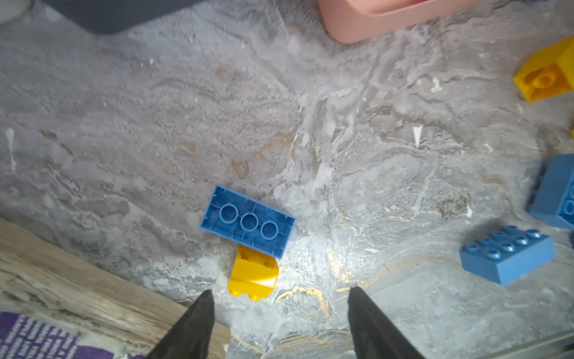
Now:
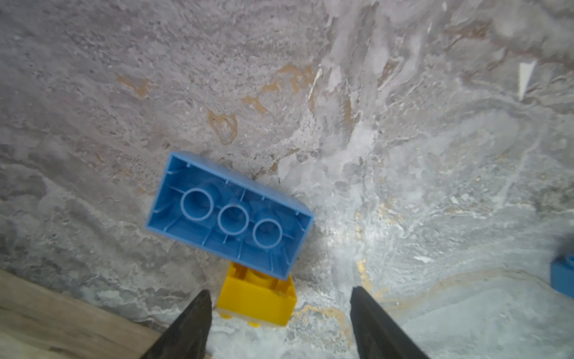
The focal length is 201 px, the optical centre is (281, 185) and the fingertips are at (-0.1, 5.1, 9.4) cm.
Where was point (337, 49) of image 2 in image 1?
[306, 123]
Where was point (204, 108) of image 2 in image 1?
[229, 158]
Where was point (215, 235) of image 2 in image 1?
[237, 234]
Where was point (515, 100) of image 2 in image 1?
[414, 148]
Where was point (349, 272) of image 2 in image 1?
[323, 261]
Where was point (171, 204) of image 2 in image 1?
[210, 215]
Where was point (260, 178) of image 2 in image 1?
[263, 198]
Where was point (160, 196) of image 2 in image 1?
[208, 209]
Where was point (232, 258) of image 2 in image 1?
[249, 245]
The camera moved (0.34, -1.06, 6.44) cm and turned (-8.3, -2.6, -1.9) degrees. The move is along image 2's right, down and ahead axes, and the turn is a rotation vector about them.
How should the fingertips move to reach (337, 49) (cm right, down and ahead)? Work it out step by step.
Same point in image 1: (306, 123)
Lens distortion: small
Corrected for the turn = (306, 123) rotated by (8.3, 2.6, 1.9) degrees = (320, 90)
Shift in y = 90 - 49 = 41 px
Pixels from centre = 90 - 185 = -95 px
Depth = (focal length * move down - pixels from centre * move ahead) / shift = (201 * (-1.06) - (-95) * 6.44) / 41 = (-213.06 - (-611.8)) / 41 = 398.74 / 41 = 9.7 cm
Right of the camera ≈ 2.7 cm
Down from the camera ≈ -6.2 cm
Offset = (right, down, depth) - fingertips = (2.7, -6.2, 9.7) - (-0.1, 5.1, 9.4) = (2.8, -11.3, 0.3) cm
Between the fingers? no
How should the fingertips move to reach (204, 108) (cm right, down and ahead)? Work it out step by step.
Same point in image 1: (229, 158)
Lens distortion: small
Corrected for the turn = (229, 158) rotated by (8.3, 2.6, 1.9) degrees = (239, 126)
Shift in x = 239 - 204 = 35 px
Pixels from centre = 239 - 281 = -42 px
Depth = (focal length * move right - pixels from centre * move ahead) / shift = (201 * 0.34 - (-42) * 6.44) / 35 = (68.34 - (-270.48)) / 35 = 338.82 / 35 = 9.7 cm
Right of the camera ≈ -3.7 cm
Down from the camera ≈ -3.5 cm
Offset = (right, down, depth) - fingertips = (-3.7, -3.5, 9.7) - (-0.1, 5.1, 9.4) = (-3.6, -8.6, 0.3) cm
Between the fingers? no
